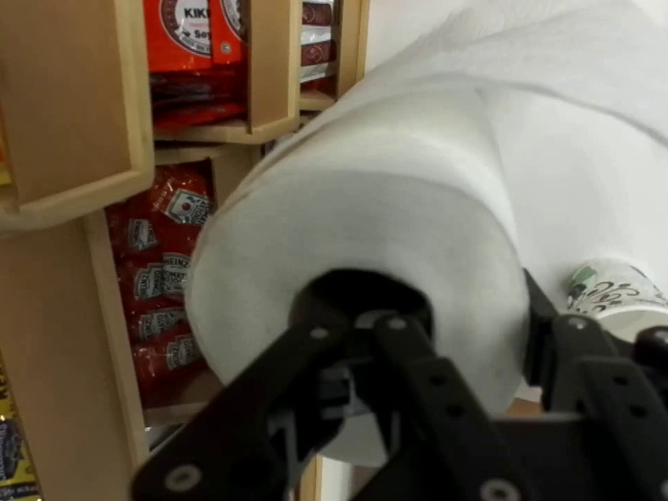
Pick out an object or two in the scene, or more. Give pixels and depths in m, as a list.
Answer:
- white paper towel [351, 216]: 0.140 m

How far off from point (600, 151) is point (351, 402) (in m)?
0.33

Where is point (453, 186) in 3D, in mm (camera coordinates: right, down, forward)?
(32, -17, 133)

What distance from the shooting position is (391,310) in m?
0.14

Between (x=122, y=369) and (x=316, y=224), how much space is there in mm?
124

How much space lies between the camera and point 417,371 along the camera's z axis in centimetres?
9.8

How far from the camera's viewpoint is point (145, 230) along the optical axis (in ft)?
0.98

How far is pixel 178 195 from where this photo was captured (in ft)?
0.97

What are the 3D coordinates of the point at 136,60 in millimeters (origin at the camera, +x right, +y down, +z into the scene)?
(-61, -59, 164)

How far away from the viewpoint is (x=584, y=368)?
0.342ft

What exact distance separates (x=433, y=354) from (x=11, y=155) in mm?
115

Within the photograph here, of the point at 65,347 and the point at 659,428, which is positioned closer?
the point at 659,428

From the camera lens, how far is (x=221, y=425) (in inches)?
3.61

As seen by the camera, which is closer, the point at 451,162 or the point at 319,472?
the point at 451,162

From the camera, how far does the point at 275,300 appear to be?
15.5 cm

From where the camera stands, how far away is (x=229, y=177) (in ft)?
0.93

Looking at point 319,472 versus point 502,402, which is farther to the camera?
point 319,472

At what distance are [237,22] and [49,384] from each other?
0.17m
